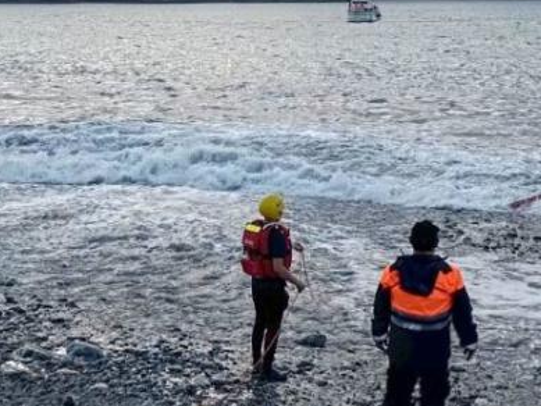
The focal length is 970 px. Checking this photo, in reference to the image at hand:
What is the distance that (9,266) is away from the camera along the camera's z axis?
17.3 m

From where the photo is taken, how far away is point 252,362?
12.2m

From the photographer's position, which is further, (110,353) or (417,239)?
(110,353)

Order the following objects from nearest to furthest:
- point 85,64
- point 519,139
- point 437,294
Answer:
1. point 437,294
2. point 519,139
3. point 85,64

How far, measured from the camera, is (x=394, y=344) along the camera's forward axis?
928 cm

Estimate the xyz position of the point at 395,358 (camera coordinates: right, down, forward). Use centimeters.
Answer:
(117, 145, 930)

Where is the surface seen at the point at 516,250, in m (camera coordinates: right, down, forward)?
(4.87, 0.93, 19.48)

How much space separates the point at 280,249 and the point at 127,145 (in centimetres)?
2095

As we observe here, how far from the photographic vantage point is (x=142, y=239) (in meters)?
19.6

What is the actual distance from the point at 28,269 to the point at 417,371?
9719 mm

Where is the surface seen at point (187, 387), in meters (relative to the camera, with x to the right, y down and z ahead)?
(-0.97, 2.13, 11.43)

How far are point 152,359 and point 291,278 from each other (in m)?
2.38

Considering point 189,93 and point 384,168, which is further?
point 189,93

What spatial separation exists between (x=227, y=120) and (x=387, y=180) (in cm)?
1555

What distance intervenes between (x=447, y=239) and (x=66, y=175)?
1182 cm

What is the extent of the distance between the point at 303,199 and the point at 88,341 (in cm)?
1224

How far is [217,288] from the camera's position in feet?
52.9

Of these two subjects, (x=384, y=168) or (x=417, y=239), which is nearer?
(x=417, y=239)

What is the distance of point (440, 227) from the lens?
2153 centimetres

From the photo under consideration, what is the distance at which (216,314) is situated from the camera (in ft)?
48.0

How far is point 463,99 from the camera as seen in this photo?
49.7 m

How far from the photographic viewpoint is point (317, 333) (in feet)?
45.1

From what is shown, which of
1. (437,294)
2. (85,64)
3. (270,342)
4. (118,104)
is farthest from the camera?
(85,64)
